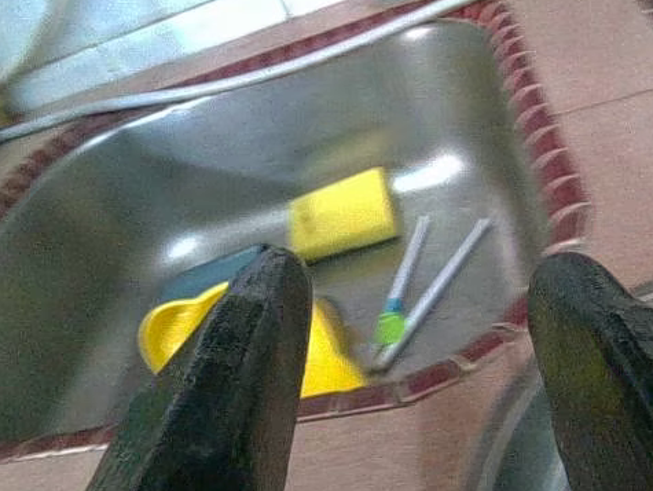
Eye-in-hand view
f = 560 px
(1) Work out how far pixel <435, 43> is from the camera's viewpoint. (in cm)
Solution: 40.2cm, roughly.
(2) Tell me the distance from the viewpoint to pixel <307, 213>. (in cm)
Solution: Roughly 49.9cm from the viewpoint.
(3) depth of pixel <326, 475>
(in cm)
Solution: Pixel <326, 475> sits about 16.9cm away.
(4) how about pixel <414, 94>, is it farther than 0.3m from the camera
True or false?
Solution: True.
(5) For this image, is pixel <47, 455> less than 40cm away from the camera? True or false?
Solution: True.
